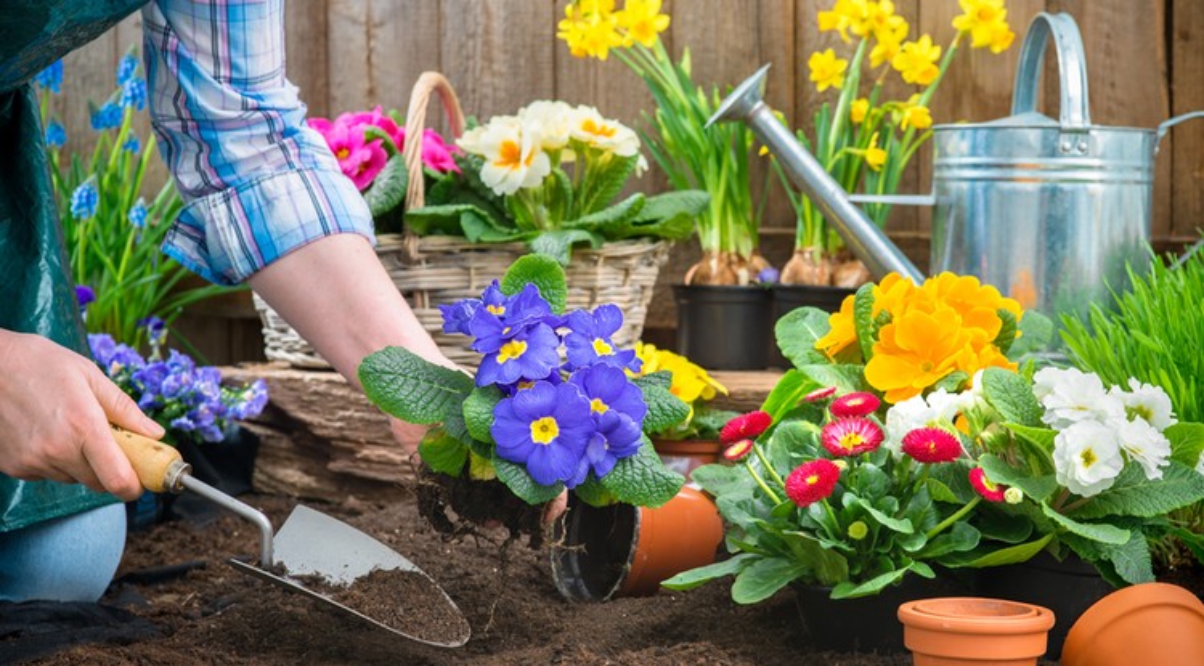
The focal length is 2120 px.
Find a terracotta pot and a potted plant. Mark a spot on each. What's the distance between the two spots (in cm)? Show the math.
Terracotta pot: at (633, 546), depth ≈ 132.8 cm
Potted plant: at (530, 406), depth ≈ 114.6 cm
Difference in the image plane ≈ 11.0 cm
Depth difference = 132.8 - 114.6 = 18.2 cm
Straight-line distance = √(difference in the image plane² + depth difference²) = √(11.0² + 18.2²) = 21.3 cm
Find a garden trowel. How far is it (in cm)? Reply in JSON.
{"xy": [302, 544], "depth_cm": 128.2}
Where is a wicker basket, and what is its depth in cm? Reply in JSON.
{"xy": [479, 265], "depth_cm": 168.8}
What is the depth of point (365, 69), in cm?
210.6
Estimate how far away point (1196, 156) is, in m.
1.845
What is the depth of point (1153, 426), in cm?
118.5
